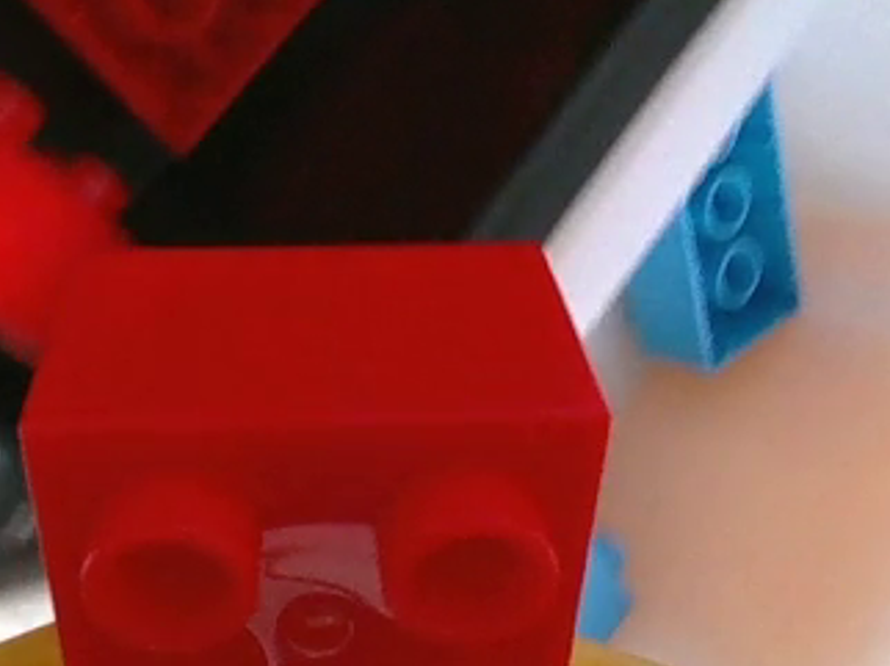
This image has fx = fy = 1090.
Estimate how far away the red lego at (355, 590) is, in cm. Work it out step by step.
Actual span: about 3.2 cm
Opposite edges: (53, 590), (579, 590)
Span in pixels = 579 - 53 = 526 px
Depth = focal length * actual span / span in pixels = 1090 * 3.2 / 526 = 6.6 cm
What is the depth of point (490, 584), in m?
0.065
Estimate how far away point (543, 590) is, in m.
0.063
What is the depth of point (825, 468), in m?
0.207
